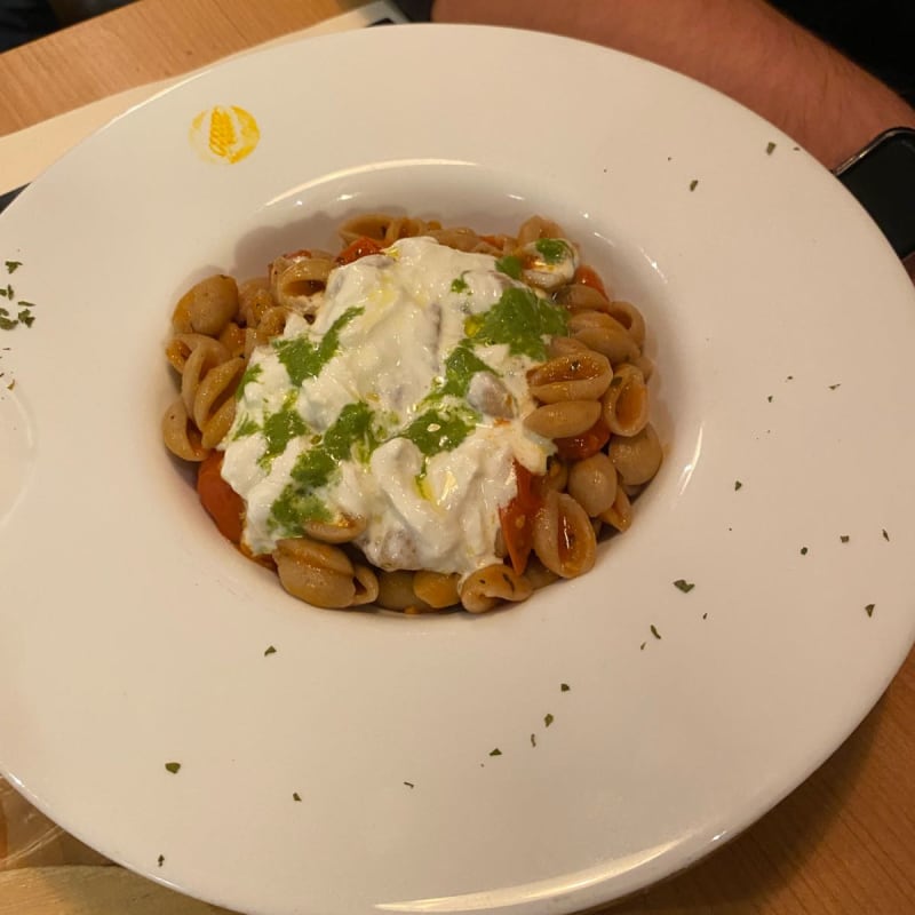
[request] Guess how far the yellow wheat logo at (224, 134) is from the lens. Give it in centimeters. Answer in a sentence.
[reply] Along the camera's viewing axis, the yellow wheat logo at (224, 134) is 42.9 centimeters out.
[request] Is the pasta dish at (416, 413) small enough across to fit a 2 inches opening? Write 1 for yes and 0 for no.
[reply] 0
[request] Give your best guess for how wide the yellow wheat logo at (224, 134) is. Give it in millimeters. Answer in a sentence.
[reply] The yellow wheat logo at (224, 134) has a width of 22 millimeters.
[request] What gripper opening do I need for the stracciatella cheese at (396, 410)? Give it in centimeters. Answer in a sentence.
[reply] To grasp the stracciatella cheese at (396, 410), the gripper must open about 10.6 centimeters.
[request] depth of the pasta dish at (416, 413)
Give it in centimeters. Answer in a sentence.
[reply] The pasta dish at (416, 413) has a depth from the camera of 38.2 centimeters.
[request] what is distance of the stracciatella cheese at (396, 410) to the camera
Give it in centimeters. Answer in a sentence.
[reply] The stracciatella cheese at (396, 410) is at a depth of 38.2 centimeters.
